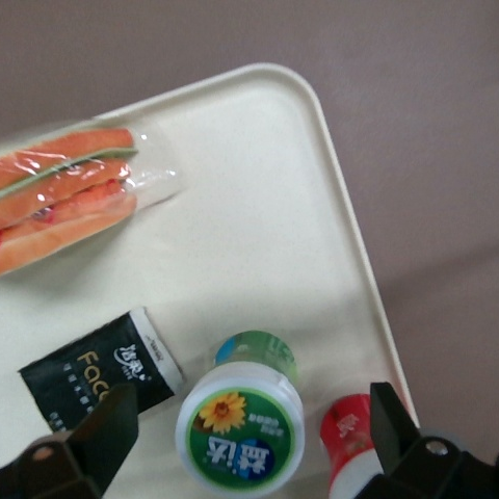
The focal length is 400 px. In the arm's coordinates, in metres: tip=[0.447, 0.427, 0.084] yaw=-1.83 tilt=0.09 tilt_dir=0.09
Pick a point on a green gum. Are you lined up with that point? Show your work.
Green gum: pixel (241, 426)
Where the gripper would land: (260, 376)
Gap right in the image ≈ -0.008 m
Gap up in the image ≈ -0.020 m
Image right, in the arm's axes = (cos(yaw), sin(yaw)) = (cos(-1.83), sin(-1.83)) = (-0.256, -0.967)
Image up, in the arm's axes = (-sin(yaw), cos(yaw)) = (0.967, -0.256)
Move = gap right × image right + gap up × image up = -0.008 × (-0.256, -0.967) + (-0.020) × (0.967, -0.256) = (-0.017, 0.013) m
Target = tip + move = (0.447, 0.427) + (-0.017, 0.013) = (0.430, 0.440) m
Distance to move = √((-0.017)² + 0.013²) = 0.021 m
Lined up (within 0.02 m)? 0.021 ≥ 0.02, so no
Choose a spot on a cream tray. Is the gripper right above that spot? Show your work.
Cream tray: pixel (258, 239)
Where the gripper would land: (260, 376)
Gap right in the image ≈ -0.008 m
Gap up in the image ≈ 0.056 m
Image right, in the arm's axes = (cos(yaw), sin(yaw)) = (cos(-1.83), sin(-1.83)) = (-0.256, -0.967)
Image up, in the arm's axes = (-sin(yaw), cos(yaw)) = (0.967, -0.256)
Move = gap right × image right + gap up × image up = -0.008 × (-0.256, -0.967) + 0.056 × (0.967, -0.256) = (0.056, -0.007) m
Target = tip + move = (0.447, 0.427) + (0.056, -0.007) = (0.503, 0.420) m
Distance to move = √(0.056² + (-0.007)²) = 0.056 m
Lined up (within 0.02 m)? 0.056 ≥ 0.02, so no
